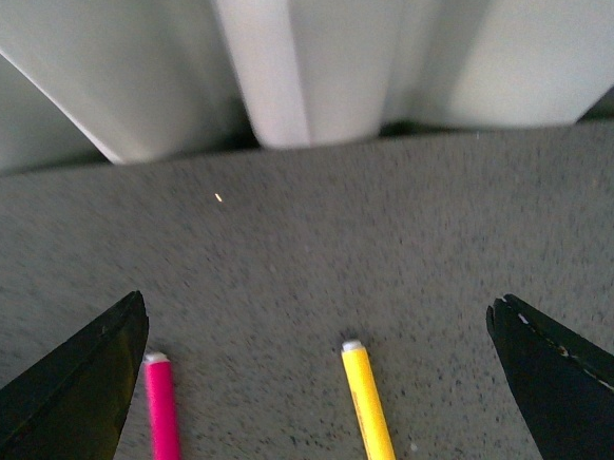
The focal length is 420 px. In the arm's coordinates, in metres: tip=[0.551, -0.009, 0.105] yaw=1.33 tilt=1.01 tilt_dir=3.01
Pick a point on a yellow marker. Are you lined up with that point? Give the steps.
Yellow marker: pixel (365, 403)
Spot straight below the gripper: (338, 383)
Error right in the picture ≈ 0.015 m
Error up in the picture ≈ -0.013 m
Picture right, in the arm's axes = (cos(yaw), sin(yaw)) = (cos(1.33), sin(1.33)) = (0.238, 0.971)
Picture up, in the arm's axes = (-sin(yaw), cos(yaw)) = (-0.971, 0.238)
Move = error right × picture right + error up × picture up = 0.015 × (0.238, 0.971) + (-0.013) × (-0.971, 0.238) = (0.016, 0.011) m
Target = tip + move = (0.551, -0.009) + (0.016, 0.011) = (0.567, 0.002) m
Length of the move = √(0.016² + 0.011²) = 0.019 m
Lined up (within 0.02 m)? 0.019 < 0.02, so yes
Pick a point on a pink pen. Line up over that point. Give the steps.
Pink pen: pixel (162, 407)
Spot straight below the gripper: (338, 383)
Error right in the picture ≈ -0.112 m
Error up in the picture ≈ -0.015 m
Picture right, in the arm's axes = (cos(yaw), sin(yaw)) = (cos(1.33), sin(1.33)) = (0.238, 0.971)
Picture up, in the arm's axes = (-sin(yaw), cos(yaw)) = (-0.971, 0.238)
Move = error right × picture right + error up × picture up = -0.112 × (0.238, 0.971) + (-0.015) × (-0.971, 0.238) = (-0.012, -0.112) m
Target = tip + move = (0.551, -0.009) + (-0.012, -0.112) = (0.539, -0.121) m
Length of the move = √((-0.012)² + (-0.112)²) = 0.113 m
Lined up before the move (within 0.02 m)? 0.113 ≥ 0.02, so no
